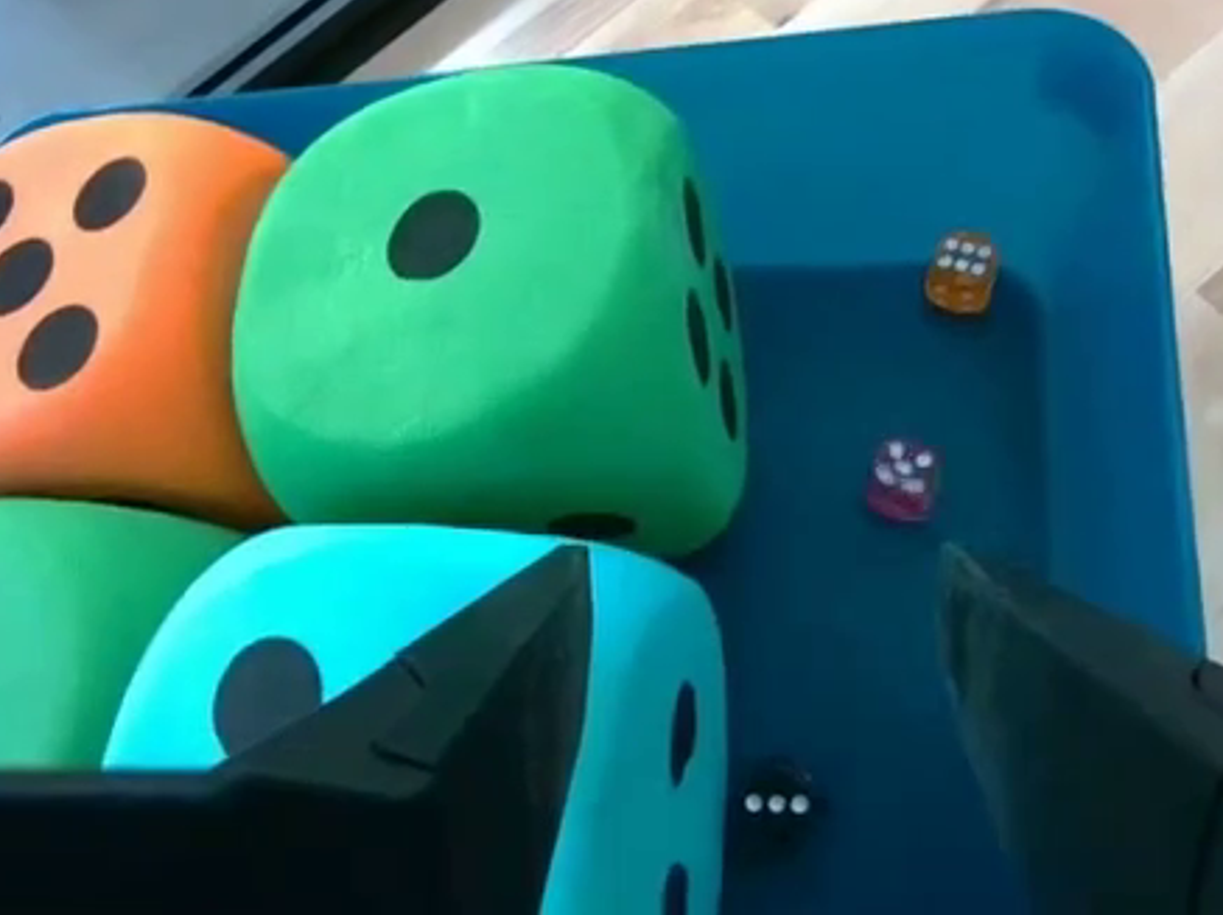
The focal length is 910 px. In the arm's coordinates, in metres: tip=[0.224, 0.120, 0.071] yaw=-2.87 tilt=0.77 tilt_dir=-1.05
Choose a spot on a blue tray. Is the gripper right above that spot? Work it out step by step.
Blue tray: pixel (1098, 244)
Spot straight below the gripper: (834, 667)
Offset right in the picture ≈ 0.057 m
Offset up in the picture ≈ 0.072 m
Picture right, in the arm's axes = (cos(yaw), sin(yaw)) = (cos(-2.87), sin(-2.87)) = (-0.963, -0.268)
Picture up, in the arm's axes = (-sin(yaw), cos(yaw)) = (0.268, -0.963)
Move = offset right × picture right + offset up × picture up = 0.057 × (-0.963, -0.268) + 0.072 × (0.268, -0.963) = (-0.036, -0.085) m
Target = tip + move = (0.224, 0.120) + (-0.036, -0.085) = (0.188, 0.035) m
Distance to move = √((-0.036)² + (-0.085)²) = 0.092 m
Lined up (within 0.02 m)? 0.092 ≥ 0.02, so no
